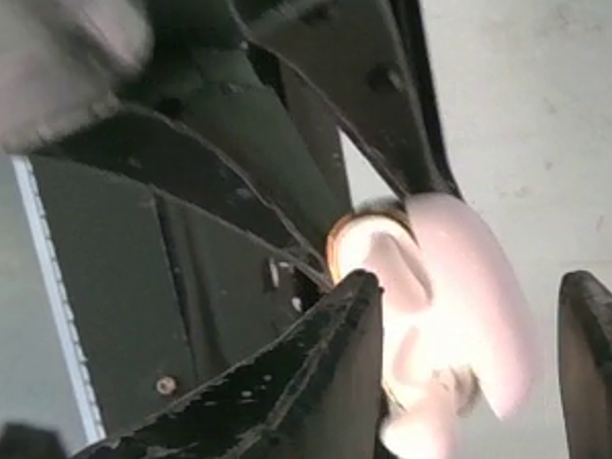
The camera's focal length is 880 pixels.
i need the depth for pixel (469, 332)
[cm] About 18.5 centimetres
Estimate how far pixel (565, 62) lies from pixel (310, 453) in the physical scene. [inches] About 12.6 inches
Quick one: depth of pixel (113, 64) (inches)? About 3.9 inches
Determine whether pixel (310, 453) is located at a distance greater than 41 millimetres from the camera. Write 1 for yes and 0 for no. 1
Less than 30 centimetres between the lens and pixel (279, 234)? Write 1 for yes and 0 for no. 1
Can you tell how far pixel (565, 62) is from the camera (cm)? About 37.4 centimetres
